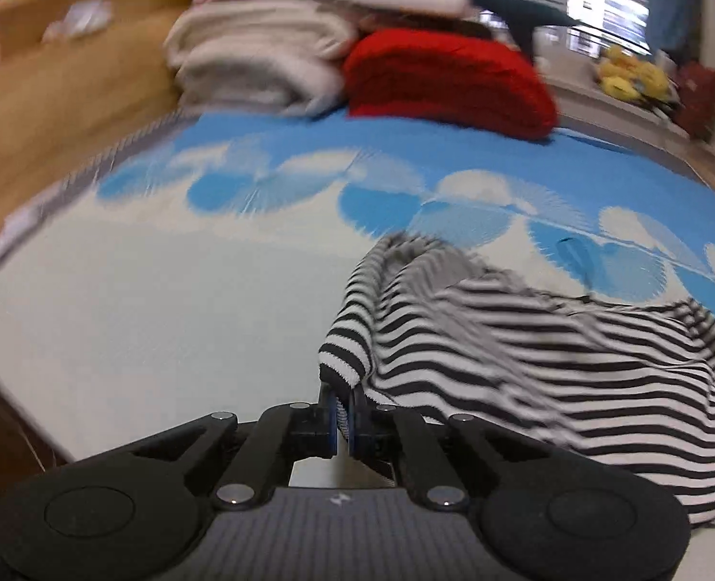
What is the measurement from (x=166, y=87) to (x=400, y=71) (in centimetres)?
79.6

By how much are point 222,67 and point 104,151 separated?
1.446ft

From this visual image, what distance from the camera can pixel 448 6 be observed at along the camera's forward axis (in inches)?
28.46

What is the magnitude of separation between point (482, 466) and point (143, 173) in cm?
87.6

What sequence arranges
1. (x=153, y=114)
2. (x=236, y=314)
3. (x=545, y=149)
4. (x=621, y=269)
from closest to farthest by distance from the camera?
(x=236, y=314) → (x=621, y=269) → (x=545, y=149) → (x=153, y=114)

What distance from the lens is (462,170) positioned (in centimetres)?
65.4

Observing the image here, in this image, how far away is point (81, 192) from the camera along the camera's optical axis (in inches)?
26.27

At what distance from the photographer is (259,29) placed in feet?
2.705

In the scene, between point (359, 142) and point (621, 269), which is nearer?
point (621, 269)

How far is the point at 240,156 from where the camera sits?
0.719 m

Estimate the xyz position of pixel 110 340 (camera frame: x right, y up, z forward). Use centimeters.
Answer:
(-28.6, -5.6, 34.2)

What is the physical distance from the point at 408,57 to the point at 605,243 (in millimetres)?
641

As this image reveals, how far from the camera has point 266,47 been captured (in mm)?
827

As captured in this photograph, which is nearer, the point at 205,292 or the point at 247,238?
the point at 205,292

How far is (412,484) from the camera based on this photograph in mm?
64

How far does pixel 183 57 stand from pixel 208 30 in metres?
0.135

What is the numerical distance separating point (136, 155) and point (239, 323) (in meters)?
0.762

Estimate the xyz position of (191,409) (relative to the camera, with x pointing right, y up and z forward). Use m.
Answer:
(-0.149, -0.107, 0.287)

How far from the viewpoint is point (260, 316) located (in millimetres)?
374

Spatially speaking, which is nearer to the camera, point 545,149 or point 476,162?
point 476,162

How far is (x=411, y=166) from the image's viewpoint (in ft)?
2.171

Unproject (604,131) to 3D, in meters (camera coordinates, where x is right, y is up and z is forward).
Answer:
(0.950, 0.616, 1.031)

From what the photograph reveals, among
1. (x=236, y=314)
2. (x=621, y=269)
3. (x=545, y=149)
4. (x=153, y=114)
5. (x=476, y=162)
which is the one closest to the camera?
(x=236, y=314)
